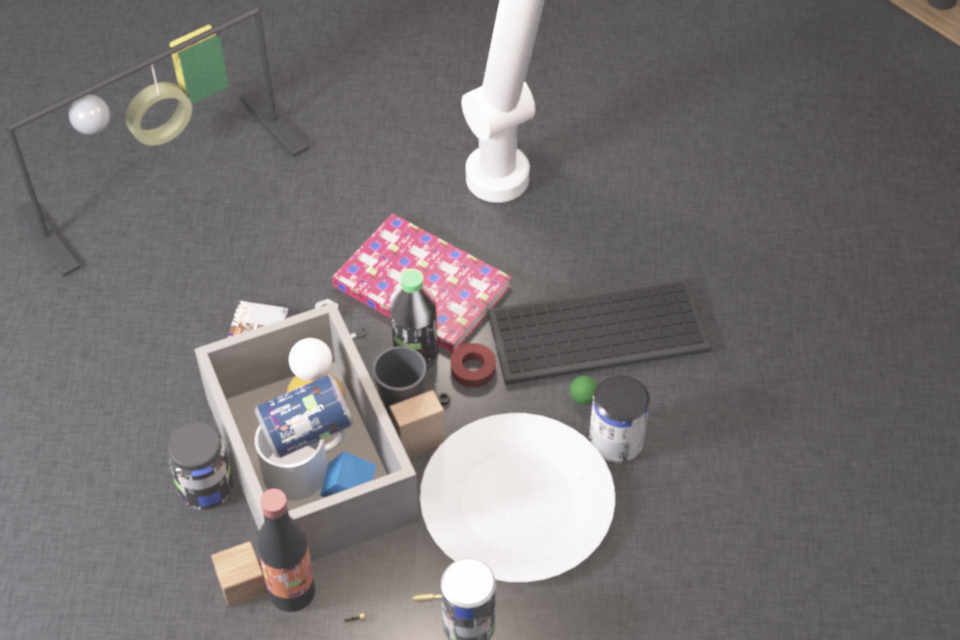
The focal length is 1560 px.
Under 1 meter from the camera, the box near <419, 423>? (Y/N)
N
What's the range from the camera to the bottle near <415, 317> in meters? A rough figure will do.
2.1 meters
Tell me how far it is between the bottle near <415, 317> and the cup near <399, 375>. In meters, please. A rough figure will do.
0.1 meters
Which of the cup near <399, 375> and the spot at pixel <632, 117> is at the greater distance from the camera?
the spot at pixel <632, 117>
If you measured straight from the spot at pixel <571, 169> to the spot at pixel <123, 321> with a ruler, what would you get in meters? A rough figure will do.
0.7 meters
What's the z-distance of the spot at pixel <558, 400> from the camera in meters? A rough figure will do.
2.2 meters
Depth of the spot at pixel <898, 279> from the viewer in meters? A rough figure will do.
2.3 meters
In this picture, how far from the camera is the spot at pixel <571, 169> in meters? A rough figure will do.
2.5 meters
